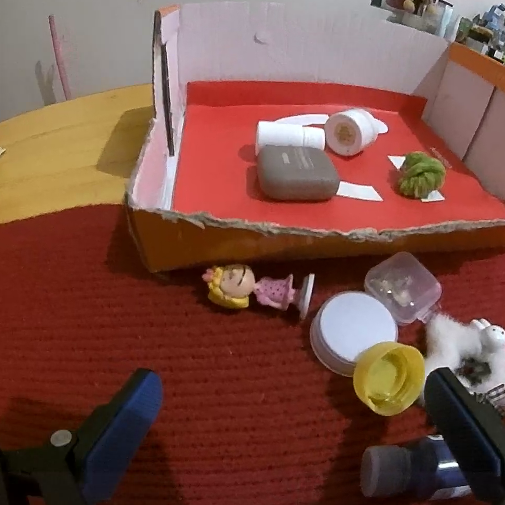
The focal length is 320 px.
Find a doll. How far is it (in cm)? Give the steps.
Position in the image: (233, 283)
Edge pixels: (207, 283), (311, 297)
Span in pixels = sqrt((311 - 207)**2 + (297 - 283)**2) = 105 px
True span ~ 4.7 cm
Distance from the camera = focal length * true span / span in pixels = 320 * 4.7 / 105 = 14.3 cm
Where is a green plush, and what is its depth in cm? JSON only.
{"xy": [423, 173], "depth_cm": 20.4}
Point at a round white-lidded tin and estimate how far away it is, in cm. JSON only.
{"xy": [354, 321], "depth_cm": 14.0}
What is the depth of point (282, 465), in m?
0.11
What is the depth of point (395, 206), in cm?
20.4
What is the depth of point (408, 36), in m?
0.24
